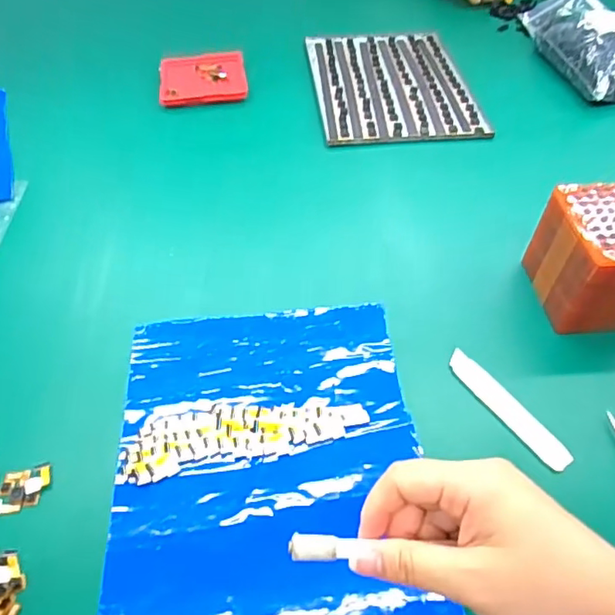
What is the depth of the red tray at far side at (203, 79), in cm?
66.9
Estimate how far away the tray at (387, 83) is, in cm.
66.9
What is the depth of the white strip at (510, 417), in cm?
38.6
